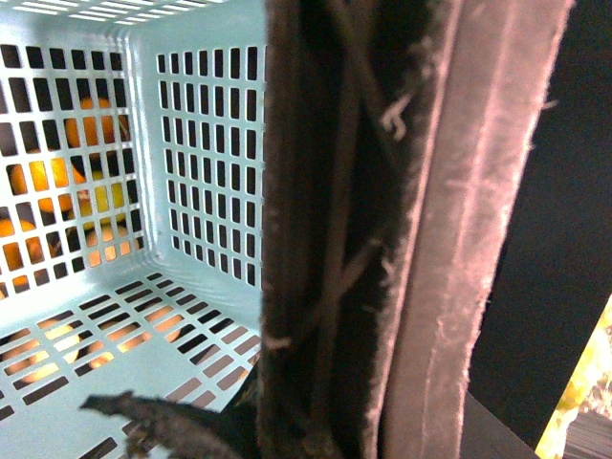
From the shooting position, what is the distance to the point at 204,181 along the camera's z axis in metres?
0.316

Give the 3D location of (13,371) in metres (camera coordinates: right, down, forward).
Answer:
(-0.198, 0.093, 0.257)

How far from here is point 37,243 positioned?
0.294 m

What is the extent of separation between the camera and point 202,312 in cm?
32.1

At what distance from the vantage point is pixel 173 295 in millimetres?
342

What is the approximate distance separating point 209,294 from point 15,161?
17.3 centimetres

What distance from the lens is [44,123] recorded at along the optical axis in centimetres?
27.4

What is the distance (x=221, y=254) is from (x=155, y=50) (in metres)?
0.172

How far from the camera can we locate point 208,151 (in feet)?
0.992

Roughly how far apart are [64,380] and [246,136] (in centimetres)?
20.7

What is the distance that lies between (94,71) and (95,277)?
17.0cm

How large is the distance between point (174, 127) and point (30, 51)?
10.4 centimetres

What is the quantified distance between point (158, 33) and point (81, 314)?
0.752 feet

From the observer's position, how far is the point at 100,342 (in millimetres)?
286

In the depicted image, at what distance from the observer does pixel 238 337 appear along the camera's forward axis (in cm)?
29.7

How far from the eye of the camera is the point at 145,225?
35.5 centimetres

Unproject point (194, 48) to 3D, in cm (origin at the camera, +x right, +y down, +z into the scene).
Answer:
(-8.1, -13.6, 27.6)

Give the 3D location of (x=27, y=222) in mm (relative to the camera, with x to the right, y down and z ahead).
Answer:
(-211, -9, 286)
